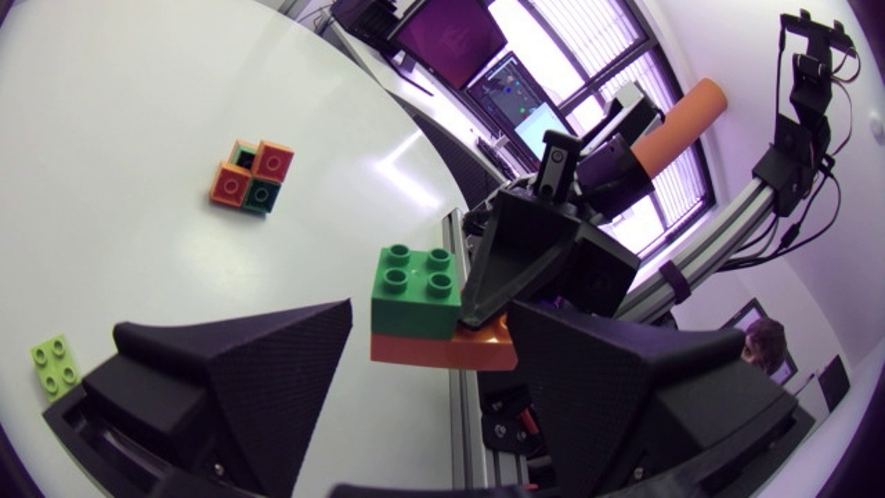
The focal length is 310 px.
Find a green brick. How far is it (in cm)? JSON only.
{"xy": [416, 295], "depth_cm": 10.9}
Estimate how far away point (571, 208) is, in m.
0.170
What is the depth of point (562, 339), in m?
0.071
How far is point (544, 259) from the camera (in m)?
0.142
